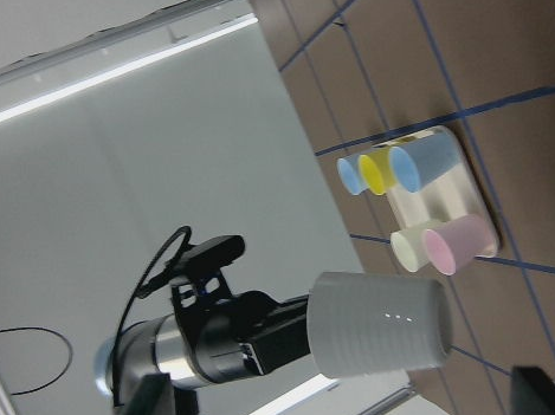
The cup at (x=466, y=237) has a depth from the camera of 81.5 centimeters.
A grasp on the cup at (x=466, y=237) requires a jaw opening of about 6.8 centimeters.
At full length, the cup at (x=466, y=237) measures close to 10.7 centimeters.
